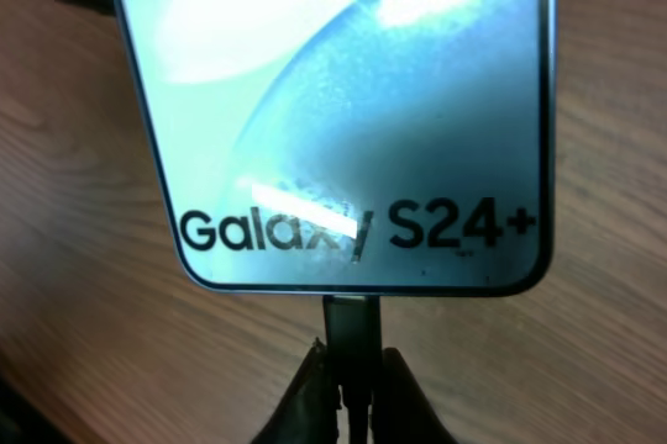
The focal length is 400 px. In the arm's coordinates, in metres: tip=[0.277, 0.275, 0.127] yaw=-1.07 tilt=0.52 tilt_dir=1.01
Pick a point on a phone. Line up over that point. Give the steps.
Phone: at (350, 115)
Going straight down, the gripper lands at: (366, 367)
Gap right in the image ≈ 0.004 m
Gap up in the image ≈ 0.053 m
Image right, in the arm's axes = (cos(yaw), sin(yaw)) = (cos(-1.07), sin(-1.07)) = (0.480, -0.877)
Image up, in the arm's axes = (-sin(yaw), cos(yaw)) = (0.877, 0.480)
Move = gap right · image right + gap up · image up = 0.004 · (0.480, -0.877) + 0.053 · (0.877, 0.480) = (0.048, 0.022) m
Goal = tip + move = (0.277, 0.275) + (0.048, 0.022) = (0.325, 0.297) m
Length of the move = √(0.048² + 0.022²) = 0.053 m
Lined up before moving (within 0.02 m)? 0.053 ≥ 0.02, so no
